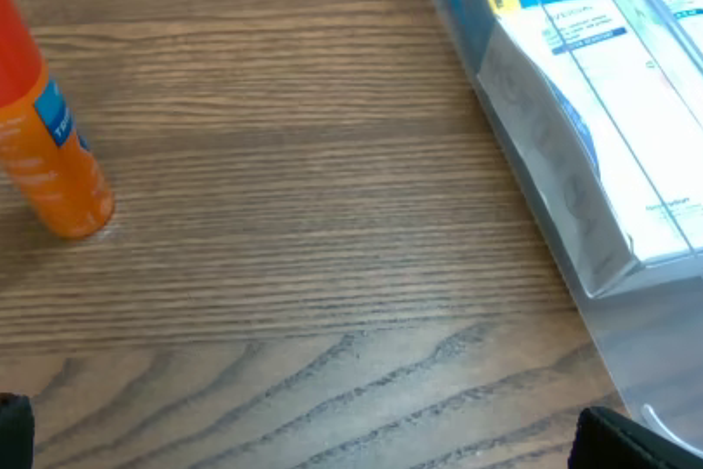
The gap between the jaw tips and the container at (686, 179) is about 15.2 cm.
